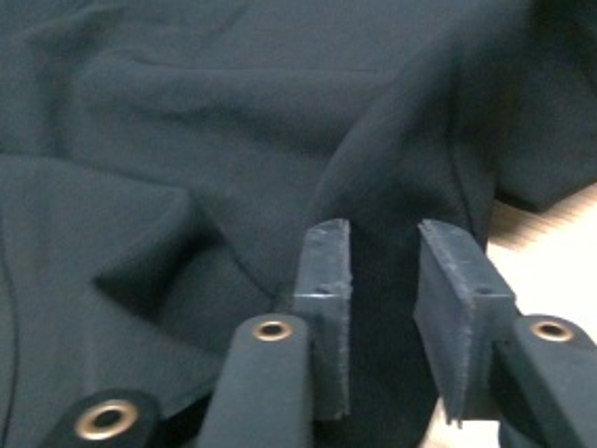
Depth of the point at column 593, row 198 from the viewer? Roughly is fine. approximately 13 centimeters
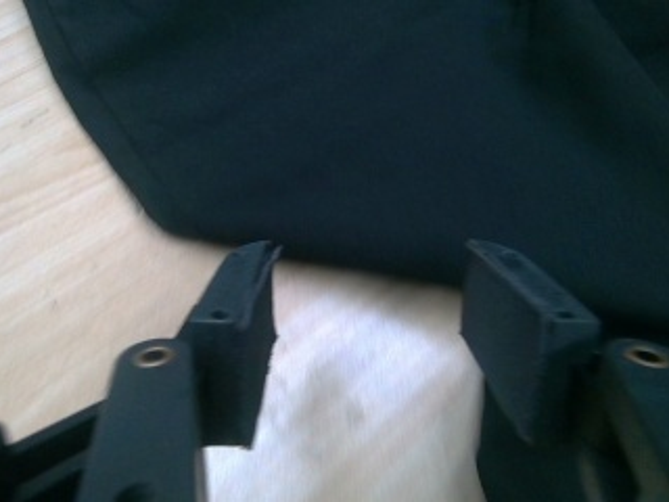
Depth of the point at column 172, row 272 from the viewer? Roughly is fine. approximately 17 centimeters
